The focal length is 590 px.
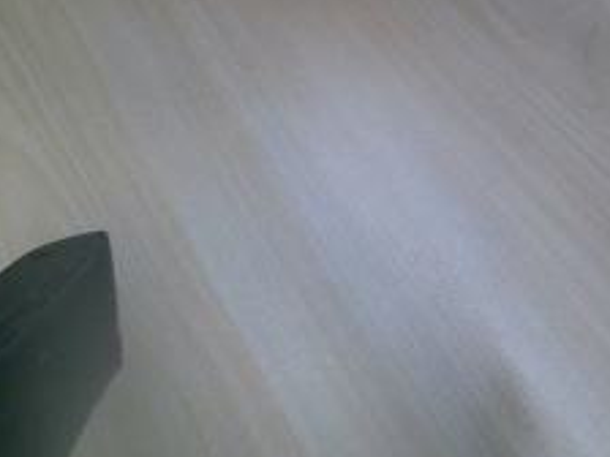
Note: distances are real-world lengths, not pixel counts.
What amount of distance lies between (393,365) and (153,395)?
6.3 centimetres

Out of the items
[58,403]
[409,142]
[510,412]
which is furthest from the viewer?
[409,142]

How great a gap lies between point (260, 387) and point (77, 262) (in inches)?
3.27

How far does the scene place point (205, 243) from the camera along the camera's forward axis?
0.172 m

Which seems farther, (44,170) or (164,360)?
(44,170)

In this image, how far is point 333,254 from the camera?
166mm

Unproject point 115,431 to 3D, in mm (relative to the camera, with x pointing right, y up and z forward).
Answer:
(-48, -52, 155)

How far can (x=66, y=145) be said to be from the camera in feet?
0.616

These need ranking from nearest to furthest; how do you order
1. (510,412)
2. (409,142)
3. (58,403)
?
(58,403) < (510,412) < (409,142)

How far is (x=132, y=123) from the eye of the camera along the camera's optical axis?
0.188 metres

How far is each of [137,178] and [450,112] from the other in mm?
97

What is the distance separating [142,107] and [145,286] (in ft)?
0.194

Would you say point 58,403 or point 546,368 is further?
point 546,368

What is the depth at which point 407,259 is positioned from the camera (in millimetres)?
164

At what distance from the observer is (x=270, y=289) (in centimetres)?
16.5

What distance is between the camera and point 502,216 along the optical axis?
0.166m

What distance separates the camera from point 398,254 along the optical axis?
165mm

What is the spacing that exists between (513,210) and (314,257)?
0.058m

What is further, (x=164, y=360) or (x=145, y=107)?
(x=145, y=107)

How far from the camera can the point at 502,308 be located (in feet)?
0.513

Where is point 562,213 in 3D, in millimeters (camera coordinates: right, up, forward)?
(73, 4, 164)

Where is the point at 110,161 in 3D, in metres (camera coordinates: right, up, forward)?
(-0.059, 0.021, 0.184)

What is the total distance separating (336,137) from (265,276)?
48mm
